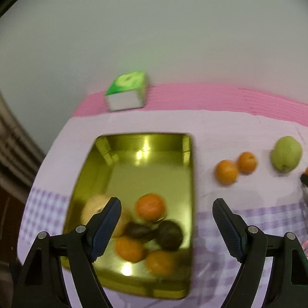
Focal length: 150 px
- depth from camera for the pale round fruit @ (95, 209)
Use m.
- 0.175 meters.
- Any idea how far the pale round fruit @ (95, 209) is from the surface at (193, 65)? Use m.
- 0.441 meters.
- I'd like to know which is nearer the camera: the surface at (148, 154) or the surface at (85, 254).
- The surface at (85, 254).
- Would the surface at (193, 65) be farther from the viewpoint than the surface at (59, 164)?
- Yes.
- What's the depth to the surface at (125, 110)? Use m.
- 0.379 meters.
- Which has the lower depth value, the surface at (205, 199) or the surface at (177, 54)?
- The surface at (205, 199).
